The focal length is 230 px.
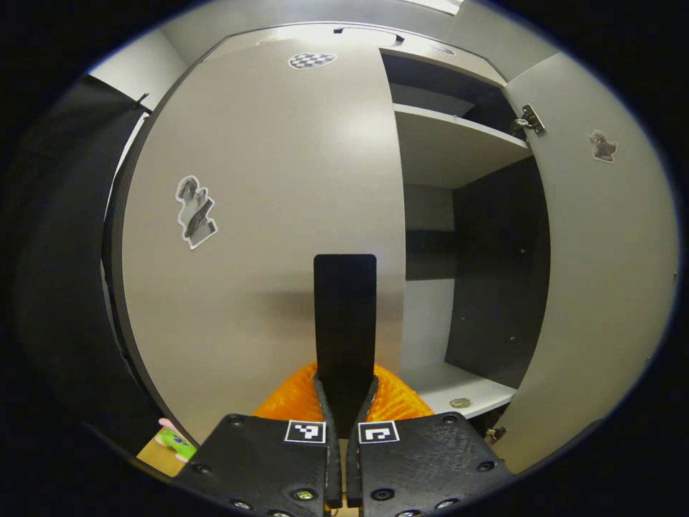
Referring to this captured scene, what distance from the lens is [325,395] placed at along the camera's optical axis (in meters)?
0.090

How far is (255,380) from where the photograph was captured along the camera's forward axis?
0.522 ft

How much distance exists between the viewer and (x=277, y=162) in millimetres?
163

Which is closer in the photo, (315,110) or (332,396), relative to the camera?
(332,396)

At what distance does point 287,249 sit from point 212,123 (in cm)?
15.8

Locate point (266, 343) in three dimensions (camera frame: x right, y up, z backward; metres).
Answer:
(-0.061, -0.075, -0.162)

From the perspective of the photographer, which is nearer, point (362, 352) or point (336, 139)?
point (362, 352)

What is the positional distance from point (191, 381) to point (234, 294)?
4.48 inches

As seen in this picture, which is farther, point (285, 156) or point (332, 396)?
point (285, 156)

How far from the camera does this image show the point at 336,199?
0.170 m

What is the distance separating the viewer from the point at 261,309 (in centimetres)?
16.2

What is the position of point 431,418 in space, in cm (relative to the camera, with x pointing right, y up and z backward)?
(3.1, -6.5, -5.9)

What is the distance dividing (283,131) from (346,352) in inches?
7.61

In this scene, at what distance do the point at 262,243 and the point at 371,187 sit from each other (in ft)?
0.316

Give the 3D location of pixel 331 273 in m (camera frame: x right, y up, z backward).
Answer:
(-0.006, -0.008, -0.104)

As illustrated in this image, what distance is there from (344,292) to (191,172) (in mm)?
171

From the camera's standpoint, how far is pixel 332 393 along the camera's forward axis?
0.306ft

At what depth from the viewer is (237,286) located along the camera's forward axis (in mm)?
159

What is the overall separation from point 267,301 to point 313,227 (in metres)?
0.072

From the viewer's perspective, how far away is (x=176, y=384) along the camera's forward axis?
145 millimetres

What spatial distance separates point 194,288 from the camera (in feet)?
0.499
